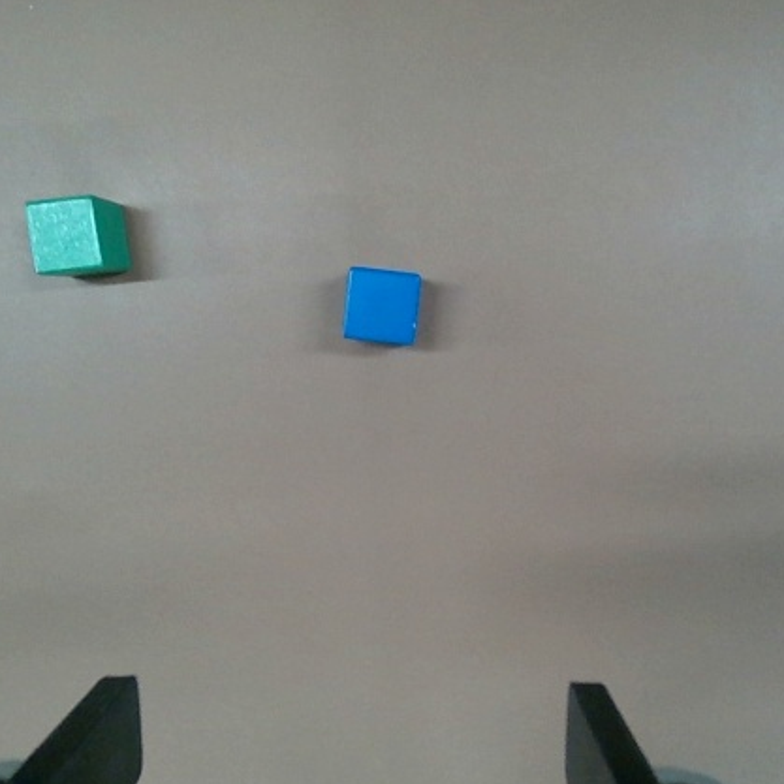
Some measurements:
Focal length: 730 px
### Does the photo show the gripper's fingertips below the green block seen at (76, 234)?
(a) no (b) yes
(b)

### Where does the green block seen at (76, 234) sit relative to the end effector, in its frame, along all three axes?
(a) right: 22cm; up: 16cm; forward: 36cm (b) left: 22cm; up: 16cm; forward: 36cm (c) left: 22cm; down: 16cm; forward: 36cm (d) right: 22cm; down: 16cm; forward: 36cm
(b)

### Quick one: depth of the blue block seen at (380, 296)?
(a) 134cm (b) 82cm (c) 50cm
(c)

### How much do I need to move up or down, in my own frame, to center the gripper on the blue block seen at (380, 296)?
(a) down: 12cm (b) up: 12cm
(b)

